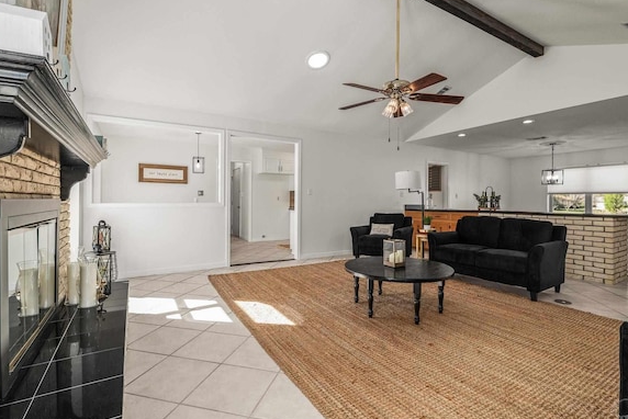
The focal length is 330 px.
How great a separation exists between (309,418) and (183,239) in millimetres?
3697

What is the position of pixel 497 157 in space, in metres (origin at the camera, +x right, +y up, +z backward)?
(5.14, 1.46, -9.13)

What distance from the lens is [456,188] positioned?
8178 millimetres

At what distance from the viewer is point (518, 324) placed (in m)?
2.75

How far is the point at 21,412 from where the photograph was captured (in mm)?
1219

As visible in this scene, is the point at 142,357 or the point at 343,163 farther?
the point at 343,163

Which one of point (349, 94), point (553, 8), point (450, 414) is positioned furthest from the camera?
point (349, 94)

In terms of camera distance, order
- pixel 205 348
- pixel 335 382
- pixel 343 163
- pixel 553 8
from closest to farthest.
pixel 335 382
pixel 205 348
pixel 553 8
pixel 343 163

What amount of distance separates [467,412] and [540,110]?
4.55 m

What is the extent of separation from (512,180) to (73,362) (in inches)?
421

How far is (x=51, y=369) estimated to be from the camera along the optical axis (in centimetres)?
151

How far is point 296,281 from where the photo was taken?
4.19 metres

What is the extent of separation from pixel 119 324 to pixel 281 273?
2649 millimetres

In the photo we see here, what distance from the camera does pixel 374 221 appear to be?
5926 millimetres

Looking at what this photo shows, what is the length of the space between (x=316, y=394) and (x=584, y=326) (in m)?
2.37

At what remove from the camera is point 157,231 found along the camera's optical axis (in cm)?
461

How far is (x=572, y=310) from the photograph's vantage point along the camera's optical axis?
3.05 m

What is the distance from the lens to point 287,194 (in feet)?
27.6

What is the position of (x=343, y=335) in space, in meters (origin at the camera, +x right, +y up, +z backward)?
(0.22, -0.96, -2.55)

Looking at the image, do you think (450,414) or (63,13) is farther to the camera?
(63,13)

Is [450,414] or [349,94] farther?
[349,94]

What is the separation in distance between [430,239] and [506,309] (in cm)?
146

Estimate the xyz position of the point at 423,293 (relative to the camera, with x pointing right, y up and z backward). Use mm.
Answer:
(1192, -913, -3615)
